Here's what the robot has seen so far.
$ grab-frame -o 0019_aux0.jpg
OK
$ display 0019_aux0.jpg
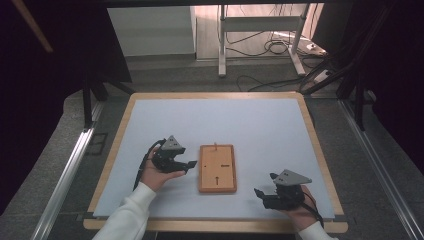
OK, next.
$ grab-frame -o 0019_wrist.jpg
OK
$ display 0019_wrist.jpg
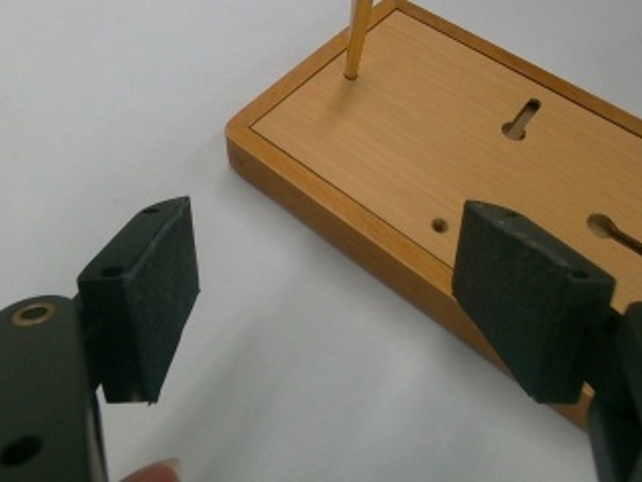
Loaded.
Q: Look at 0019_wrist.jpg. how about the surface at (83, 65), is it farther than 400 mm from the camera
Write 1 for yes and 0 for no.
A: 0
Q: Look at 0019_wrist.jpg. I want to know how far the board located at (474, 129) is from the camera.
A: About 173 mm
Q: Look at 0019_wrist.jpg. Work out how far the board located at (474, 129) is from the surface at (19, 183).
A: About 182 mm
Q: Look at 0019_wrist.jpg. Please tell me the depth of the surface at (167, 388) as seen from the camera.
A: About 137 mm
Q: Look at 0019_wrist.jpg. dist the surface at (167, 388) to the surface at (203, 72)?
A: About 146 mm
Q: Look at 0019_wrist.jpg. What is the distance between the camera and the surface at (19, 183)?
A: About 168 mm
